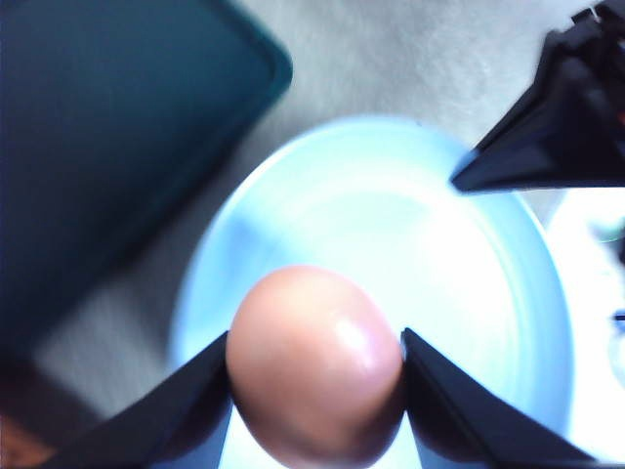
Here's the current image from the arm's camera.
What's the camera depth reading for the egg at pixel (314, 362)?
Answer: The egg at pixel (314, 362) sits about 9.0 cm away.
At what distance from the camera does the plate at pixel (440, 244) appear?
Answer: I'd estimate 23.2 cm.
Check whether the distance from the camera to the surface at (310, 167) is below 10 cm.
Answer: no
